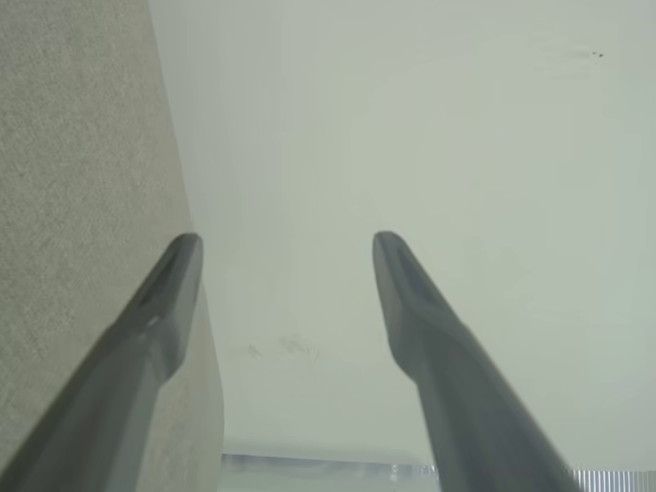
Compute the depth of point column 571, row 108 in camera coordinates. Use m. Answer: Maybe 0.616 m.
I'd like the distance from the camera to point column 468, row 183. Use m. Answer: 0.696 m, roughly.
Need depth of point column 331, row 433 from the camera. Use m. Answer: Maybe 1.203 m.
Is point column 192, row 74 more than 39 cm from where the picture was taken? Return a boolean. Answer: true
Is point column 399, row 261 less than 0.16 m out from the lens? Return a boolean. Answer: true
